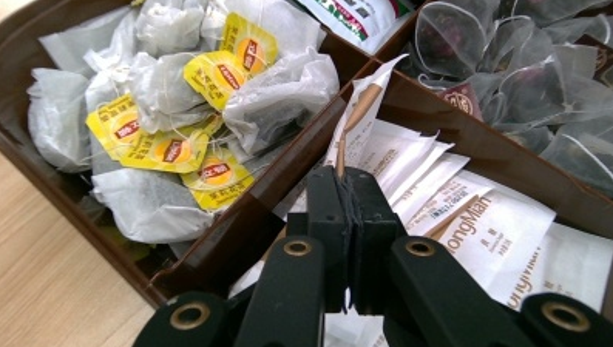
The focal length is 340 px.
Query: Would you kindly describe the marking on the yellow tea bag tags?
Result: The yellow tags have a red logo printed on them.
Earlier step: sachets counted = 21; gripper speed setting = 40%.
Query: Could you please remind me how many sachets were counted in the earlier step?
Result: The earlier step counted 21 sachets.
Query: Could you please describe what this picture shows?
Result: A black gripper is holding a paper packet over a brown compartmented tray that contains tea bags with yellow tags, white printed packets and dark mesh bags, on a light wooden surface.
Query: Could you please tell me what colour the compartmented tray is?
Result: The tray is dark brown.
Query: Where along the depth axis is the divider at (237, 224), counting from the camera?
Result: ~129mm.
